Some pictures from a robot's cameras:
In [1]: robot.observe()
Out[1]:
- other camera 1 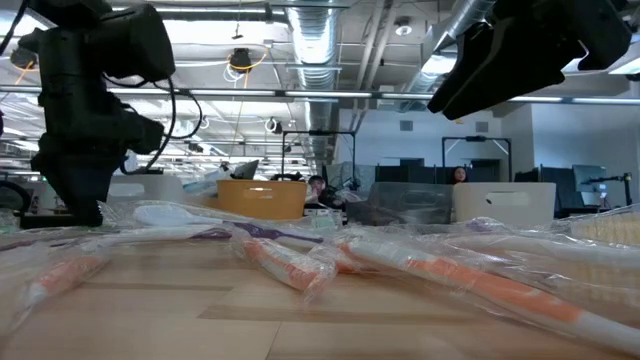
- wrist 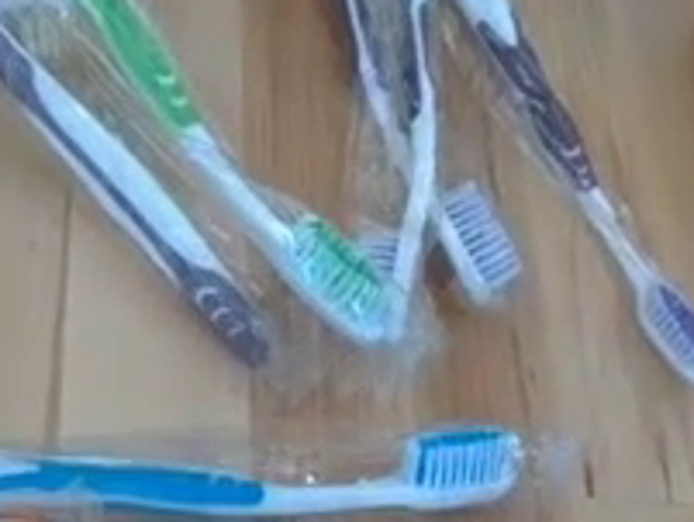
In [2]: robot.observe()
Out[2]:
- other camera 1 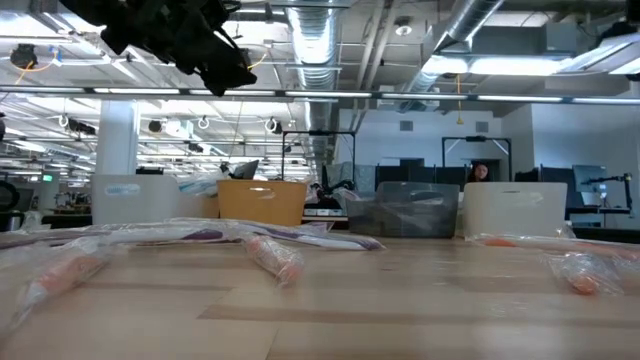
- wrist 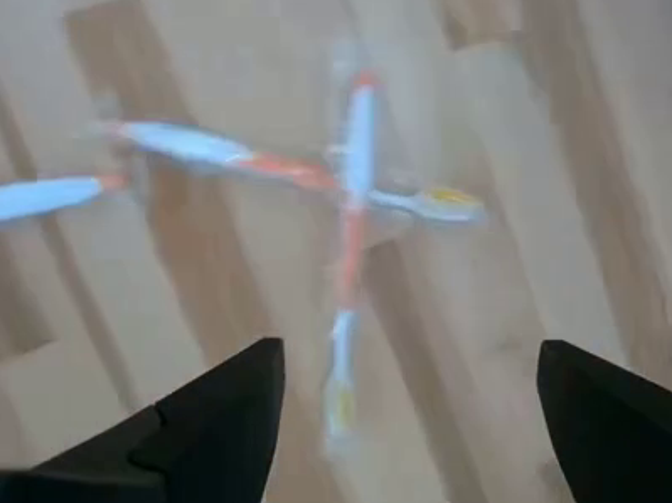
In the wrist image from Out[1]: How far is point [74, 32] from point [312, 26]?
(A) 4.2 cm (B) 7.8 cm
(B)
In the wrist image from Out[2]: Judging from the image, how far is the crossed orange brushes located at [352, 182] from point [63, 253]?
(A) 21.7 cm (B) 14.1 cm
(B)
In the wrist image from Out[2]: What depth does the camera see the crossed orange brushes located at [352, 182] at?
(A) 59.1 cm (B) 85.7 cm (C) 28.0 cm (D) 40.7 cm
(C)
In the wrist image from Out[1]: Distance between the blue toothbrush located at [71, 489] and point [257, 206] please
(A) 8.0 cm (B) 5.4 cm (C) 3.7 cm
(A)
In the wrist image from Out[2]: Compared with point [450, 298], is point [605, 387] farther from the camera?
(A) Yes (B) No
(B)
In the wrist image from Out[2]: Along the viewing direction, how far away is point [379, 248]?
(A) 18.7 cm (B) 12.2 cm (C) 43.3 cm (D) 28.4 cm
(D)
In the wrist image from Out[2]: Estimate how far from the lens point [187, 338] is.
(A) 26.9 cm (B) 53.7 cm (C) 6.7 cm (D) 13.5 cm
(A)
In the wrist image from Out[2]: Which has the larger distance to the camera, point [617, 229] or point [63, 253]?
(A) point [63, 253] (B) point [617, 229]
(B)
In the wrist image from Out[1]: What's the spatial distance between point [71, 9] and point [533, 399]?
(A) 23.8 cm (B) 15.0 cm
(B)
